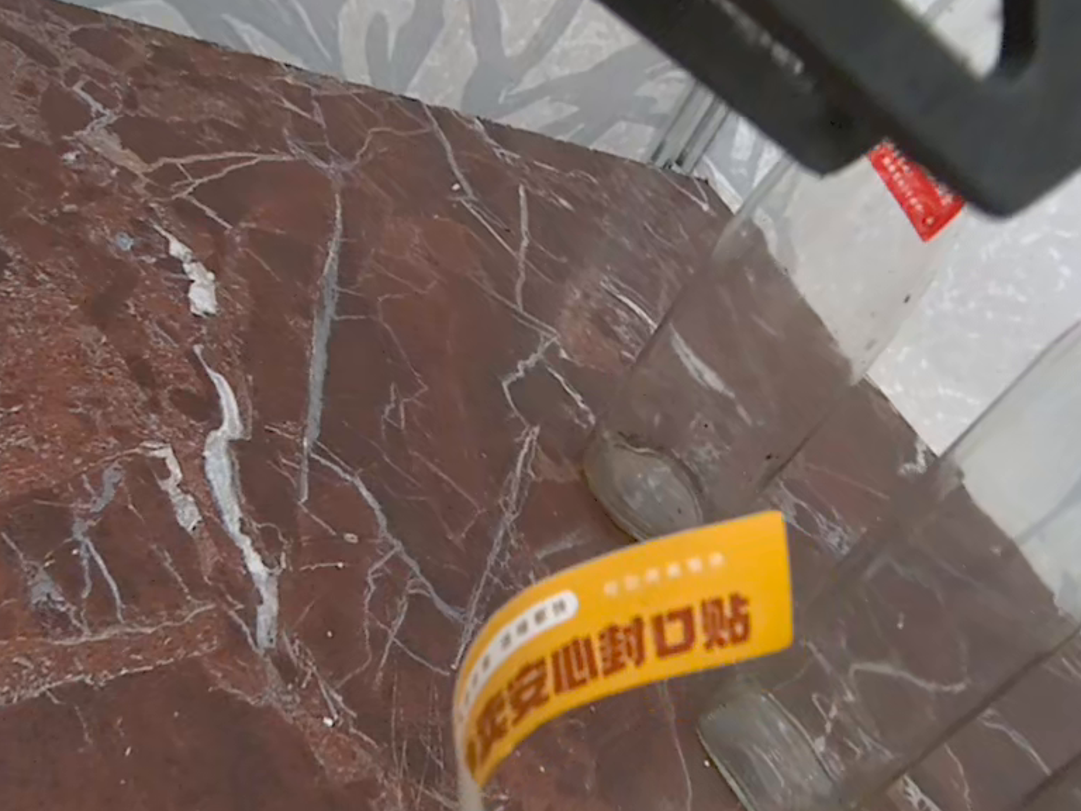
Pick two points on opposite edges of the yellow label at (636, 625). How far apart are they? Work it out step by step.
True span: about 4.9 cm
Opposite edges: (454, 707), (788, 557)
Span in pixels = sqrt((788 - 454)^2 + (707 - 557)^2) = 366 px
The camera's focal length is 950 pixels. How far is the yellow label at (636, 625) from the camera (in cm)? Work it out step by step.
Distance = focal length * true span / span in pixels = 950 * 4.9 / 366 = 12.7 cm
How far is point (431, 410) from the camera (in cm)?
40.9
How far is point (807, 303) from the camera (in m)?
0.349
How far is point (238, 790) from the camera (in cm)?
25.5
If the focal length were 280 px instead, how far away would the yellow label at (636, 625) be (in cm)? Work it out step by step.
Distance = focal length * true span / span in pixels = 280 * 4.9 / 366 = 3.7 cm
